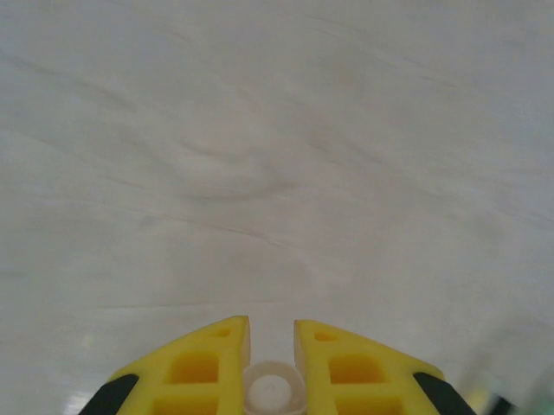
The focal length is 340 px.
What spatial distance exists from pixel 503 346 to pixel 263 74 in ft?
0.78

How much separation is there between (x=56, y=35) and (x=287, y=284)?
0.599 feet

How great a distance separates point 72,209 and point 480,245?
24.8 cm

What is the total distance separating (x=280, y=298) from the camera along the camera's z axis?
0.20 m

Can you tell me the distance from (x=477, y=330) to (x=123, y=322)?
22.3cm

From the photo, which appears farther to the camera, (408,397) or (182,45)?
(182,45)

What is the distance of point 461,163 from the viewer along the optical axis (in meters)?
0.22

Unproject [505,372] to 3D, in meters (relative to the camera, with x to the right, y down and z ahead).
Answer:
(0.160, 0.112, 0.230)

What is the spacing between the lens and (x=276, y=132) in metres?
0.20

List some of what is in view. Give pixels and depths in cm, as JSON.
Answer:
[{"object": "white cap", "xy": [273, 393], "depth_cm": 7.9}]

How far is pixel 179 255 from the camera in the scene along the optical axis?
0.19 meters

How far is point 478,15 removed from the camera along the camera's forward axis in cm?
21.2

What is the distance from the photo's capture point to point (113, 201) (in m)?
0.18

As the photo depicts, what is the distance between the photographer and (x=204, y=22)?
0.18 meters

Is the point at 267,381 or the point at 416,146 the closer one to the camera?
the point at 267,381

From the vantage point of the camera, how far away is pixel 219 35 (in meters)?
0.19

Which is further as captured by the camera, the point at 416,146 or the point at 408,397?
the point at 416,146

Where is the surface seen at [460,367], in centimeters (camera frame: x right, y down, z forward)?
(12.5, 10.6, 22.4)
